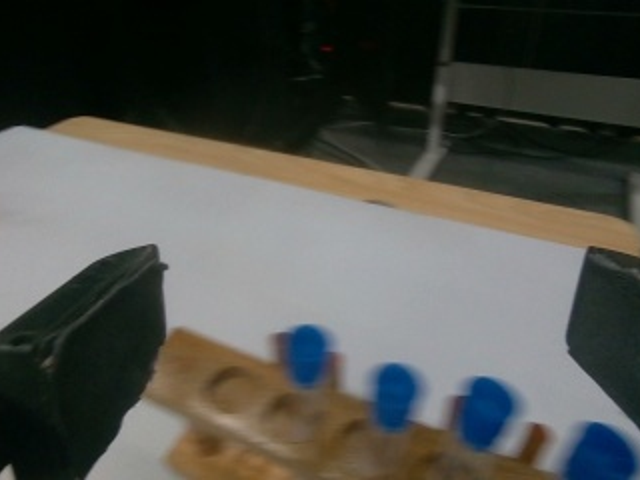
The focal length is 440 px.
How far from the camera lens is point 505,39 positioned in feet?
5.449

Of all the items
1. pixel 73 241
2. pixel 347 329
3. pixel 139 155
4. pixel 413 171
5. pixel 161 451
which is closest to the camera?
pixel 161 451

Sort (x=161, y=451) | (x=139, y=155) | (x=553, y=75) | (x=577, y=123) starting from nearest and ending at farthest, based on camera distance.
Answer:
(x=161, y=451)
(x=139, y=155)
(x=553, y=75)
(x=577, y=123)

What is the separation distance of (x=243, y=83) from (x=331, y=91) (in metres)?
0.624

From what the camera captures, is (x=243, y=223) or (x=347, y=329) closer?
(x=347, y=329)

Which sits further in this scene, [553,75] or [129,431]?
[553,75]

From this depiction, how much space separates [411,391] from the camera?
0.133 meters

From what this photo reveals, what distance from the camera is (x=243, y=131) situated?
166.5cm

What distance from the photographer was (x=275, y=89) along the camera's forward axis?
1.611 metres

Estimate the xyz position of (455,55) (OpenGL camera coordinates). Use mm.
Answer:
(551, 756, -1766)

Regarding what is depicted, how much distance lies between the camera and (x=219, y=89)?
1578 mm

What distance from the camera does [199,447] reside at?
0.734ft

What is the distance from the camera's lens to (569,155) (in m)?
1.777

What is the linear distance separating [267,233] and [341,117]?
1.886 meters

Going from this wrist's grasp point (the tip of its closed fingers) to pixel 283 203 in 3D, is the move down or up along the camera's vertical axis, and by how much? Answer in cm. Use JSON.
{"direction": "up", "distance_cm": 4.4}

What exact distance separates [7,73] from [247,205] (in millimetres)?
1202

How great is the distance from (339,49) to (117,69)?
1.002 metres

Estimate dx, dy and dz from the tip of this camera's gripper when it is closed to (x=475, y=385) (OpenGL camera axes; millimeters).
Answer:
(38, -38, -20)

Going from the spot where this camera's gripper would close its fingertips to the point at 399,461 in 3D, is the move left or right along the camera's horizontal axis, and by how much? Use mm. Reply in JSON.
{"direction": "right", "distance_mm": 19}

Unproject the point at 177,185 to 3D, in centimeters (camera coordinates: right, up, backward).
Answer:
(-15.9, 6.1, -48.4)

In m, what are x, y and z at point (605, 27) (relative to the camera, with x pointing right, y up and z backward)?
(1.011, 0.756, -1.525)

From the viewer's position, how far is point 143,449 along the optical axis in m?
0.248

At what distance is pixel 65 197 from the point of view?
0.472 meters

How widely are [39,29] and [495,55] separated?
158.9 cm

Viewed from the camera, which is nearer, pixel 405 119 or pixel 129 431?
pixel 129 431

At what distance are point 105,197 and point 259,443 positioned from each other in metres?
0.392

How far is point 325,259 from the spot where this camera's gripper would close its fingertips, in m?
0.262
